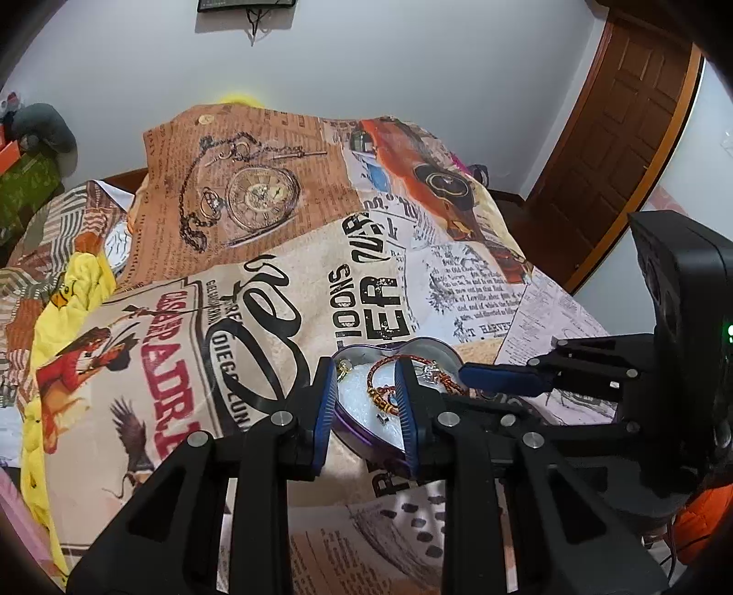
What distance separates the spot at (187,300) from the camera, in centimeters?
about 27.4 cm
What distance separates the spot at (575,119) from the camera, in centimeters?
about 126.8 cm
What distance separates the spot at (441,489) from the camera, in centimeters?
about 14.9 cm
